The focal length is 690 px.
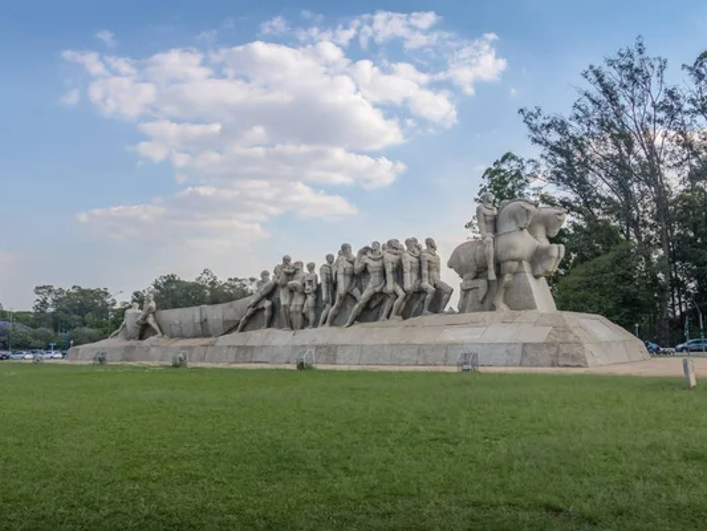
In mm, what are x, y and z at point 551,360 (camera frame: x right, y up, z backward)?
(3885, -1865, -13400)

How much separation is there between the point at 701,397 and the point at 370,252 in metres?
12.2

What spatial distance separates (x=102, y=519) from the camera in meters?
3.71

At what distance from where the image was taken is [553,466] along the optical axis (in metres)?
4.47

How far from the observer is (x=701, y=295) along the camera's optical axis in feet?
130

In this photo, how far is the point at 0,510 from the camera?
3891mm

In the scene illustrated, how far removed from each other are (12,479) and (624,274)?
30978 millimetres

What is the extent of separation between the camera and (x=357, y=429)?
19.7ft

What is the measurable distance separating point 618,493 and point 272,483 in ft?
6.78

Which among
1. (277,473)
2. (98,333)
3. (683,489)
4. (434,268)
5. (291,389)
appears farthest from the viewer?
(98,333)

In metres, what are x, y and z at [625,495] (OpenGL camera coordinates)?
(1.52, -1.29, -3.80)

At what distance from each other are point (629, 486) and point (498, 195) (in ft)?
109

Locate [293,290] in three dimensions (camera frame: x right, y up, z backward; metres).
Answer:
(-1.82, -0.75, -20.93)

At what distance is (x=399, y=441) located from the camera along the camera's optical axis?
5.46 m

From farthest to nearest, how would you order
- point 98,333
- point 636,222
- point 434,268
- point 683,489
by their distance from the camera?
point 98,333
point 636,222
point 434,268
point 683,489

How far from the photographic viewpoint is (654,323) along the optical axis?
39.7 metres

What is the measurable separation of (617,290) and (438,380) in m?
23.9

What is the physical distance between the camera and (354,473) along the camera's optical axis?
449 centimetres

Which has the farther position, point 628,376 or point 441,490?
point 628,376

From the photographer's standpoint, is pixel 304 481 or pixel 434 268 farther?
pixel 434 268

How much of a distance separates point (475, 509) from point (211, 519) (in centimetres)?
141

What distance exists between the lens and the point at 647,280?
3232cm

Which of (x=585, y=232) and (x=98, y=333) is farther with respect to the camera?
(x=98, y=333)
